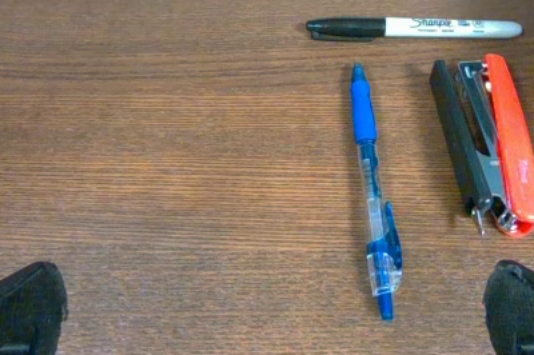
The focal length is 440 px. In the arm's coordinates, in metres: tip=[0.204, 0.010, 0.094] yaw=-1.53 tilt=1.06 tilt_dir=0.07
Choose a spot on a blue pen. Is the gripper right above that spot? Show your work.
Blue pen: pixel (383, 243)
Spot straight below the gripper: (288, 352)
Offset right in the picture ~ 0.045 m
Offset up in the picture ~ 0.044 m
Picture right, in the arm's axes = (cos(yaw), sin(yaw)) = (cos(-1.53), sin(-1.53)) = (0.041, -0.999)
Picture up, in the arm's axes = (-sin(yaw), cos(yaw)) = (0.999, 0.041)
Move = offset right * picture right + offset up * picture up = 0.045 * (0.041, -0.999) + 0.044 * (0.999, 0.041) = (0.046, -0.043) m
Goal = tip + move = (0.204, 0.010) + (0.046, -0.043) = (0.250, -0.033) m
Length of the move = sqrt(0.046**2 + (-0.043)**2) = 0.063 m
Lined up (within 0.02 m)? 0.063 >= 0.02, so no
